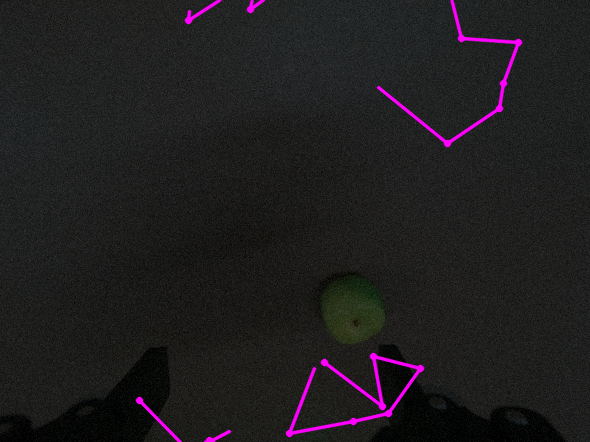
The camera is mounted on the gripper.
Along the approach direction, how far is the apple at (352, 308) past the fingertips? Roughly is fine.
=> That'd be 0.25 m.
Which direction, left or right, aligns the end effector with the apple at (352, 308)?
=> I'm going with right.
